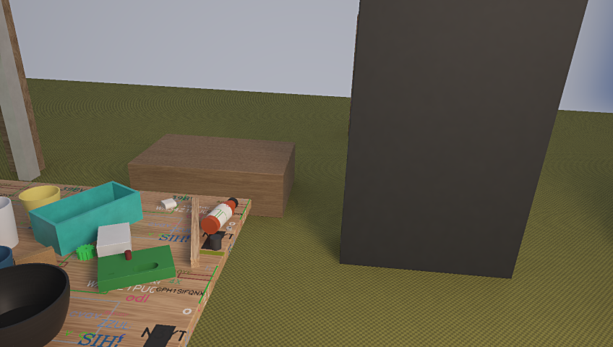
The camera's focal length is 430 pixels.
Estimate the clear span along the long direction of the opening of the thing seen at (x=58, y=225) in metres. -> 0.197
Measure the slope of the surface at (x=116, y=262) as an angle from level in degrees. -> 0
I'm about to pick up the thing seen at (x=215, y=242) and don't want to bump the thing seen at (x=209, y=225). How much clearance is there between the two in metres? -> 0.040
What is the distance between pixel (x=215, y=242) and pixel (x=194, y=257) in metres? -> 0.069
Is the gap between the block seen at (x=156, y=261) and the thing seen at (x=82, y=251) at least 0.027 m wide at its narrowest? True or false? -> True.
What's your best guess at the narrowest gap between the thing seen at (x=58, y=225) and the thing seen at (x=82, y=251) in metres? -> 0.022
